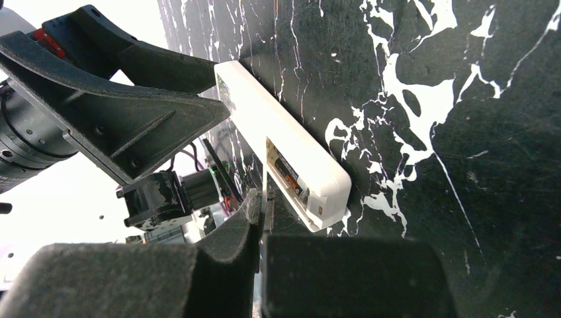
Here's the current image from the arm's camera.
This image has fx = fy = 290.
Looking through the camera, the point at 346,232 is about 0.161 m away.
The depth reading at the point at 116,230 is 0.426 m.
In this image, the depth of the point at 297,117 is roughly 0.169 m.
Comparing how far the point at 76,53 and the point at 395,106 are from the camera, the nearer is the point at 395,106.
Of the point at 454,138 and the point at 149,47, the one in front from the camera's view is the point at 454,138.
